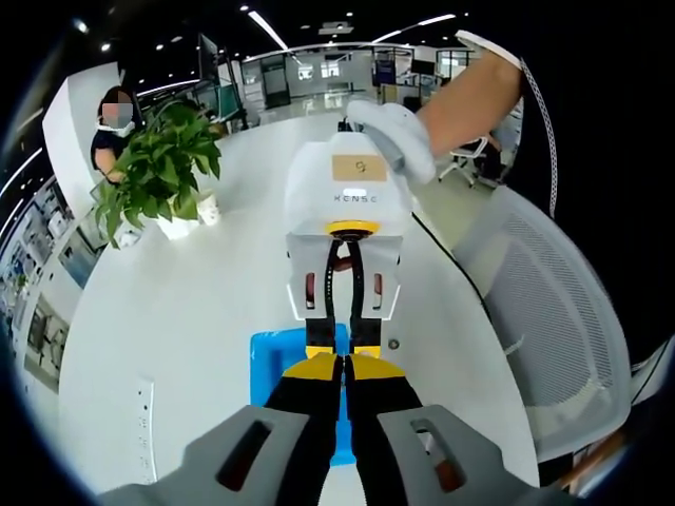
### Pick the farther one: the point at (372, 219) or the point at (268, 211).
point at (268, 211)

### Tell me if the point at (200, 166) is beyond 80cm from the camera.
no

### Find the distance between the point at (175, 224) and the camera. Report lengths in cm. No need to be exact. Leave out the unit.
46

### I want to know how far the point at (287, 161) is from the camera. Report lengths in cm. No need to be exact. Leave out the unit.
75

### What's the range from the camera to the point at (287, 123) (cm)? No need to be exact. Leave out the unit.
125

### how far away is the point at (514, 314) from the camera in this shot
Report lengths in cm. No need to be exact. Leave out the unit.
27

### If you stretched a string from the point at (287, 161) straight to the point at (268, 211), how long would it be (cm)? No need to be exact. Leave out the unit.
32

